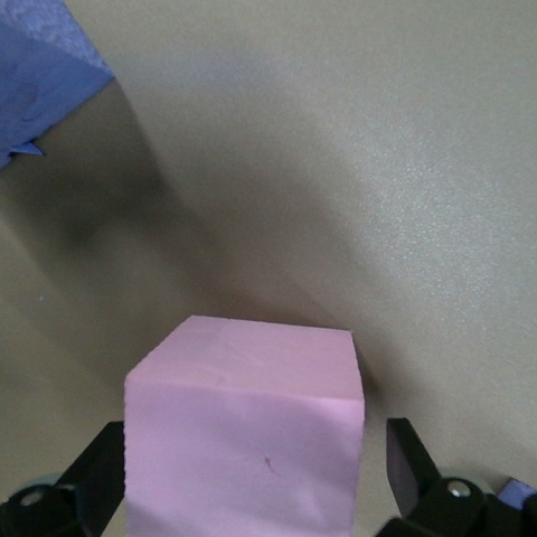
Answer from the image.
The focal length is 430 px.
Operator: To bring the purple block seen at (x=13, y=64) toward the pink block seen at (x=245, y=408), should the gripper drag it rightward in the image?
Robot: yes
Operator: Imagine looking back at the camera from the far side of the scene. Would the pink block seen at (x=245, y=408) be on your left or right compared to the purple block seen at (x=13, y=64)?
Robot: left
